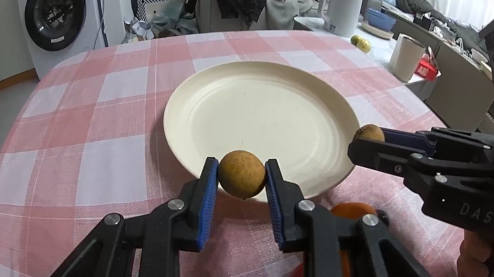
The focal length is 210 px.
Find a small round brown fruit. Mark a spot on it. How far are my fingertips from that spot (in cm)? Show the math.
Where the fingertips would meet: at (240, 165), depth ≈ 13.1 cm
Small round brown fruit: at (241, 174), depth ≈ 10.6 cm
Ahead = object depth - fingertip depth = 10.6 - 13.1 = -2.5 cm
Right of the fingertips ≈ 0.1 cm
Down from the fingertips ≈ -0.1 cm
Straight-line distance = sqrt(ahead^2 + right^2 + down^2) = sqrt((-2.5)^2 + 0.1^2 + (-0.1)^2) = 2.5 cm
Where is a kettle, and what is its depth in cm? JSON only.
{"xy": [342, 7], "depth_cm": 70.6}
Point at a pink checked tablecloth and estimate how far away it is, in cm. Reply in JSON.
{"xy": [84, 135], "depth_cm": 19.4}
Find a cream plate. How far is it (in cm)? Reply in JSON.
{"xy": [212, 86], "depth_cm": 25.5}
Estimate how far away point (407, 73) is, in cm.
51.5
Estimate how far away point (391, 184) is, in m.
0.17
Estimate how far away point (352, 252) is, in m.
0.06
